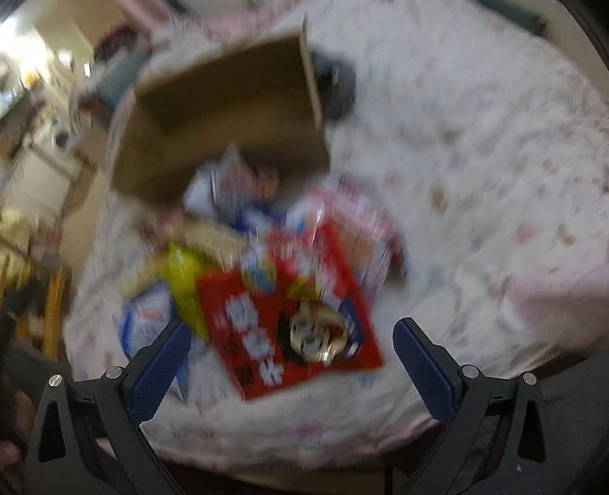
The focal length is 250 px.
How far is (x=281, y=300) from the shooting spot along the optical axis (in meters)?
0.147

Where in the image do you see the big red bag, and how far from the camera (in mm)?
[285, 311], 147 mm

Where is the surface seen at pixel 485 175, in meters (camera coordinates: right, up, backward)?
(0.202, 0.080, -0.210)

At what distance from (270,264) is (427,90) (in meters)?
0.356

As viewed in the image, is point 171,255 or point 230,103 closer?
point 171,255

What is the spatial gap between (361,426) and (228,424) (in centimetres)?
11.1

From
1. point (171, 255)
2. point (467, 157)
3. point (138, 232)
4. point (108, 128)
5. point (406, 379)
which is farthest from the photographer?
point (108, 128)

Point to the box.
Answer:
[226,117]

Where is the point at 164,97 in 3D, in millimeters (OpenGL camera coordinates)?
(-227, 251, -303)

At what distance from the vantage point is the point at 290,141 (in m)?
0.224

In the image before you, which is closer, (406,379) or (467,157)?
(406,379)

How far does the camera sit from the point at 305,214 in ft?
0.567

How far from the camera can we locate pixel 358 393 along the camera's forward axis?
160 millimetres

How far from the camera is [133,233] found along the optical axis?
0.970 ft

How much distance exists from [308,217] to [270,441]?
0.183m

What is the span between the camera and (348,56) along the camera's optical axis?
0.384 meters

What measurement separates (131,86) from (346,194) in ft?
2.518

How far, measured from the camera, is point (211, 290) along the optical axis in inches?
5.93

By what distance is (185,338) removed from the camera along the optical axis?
9.9cm
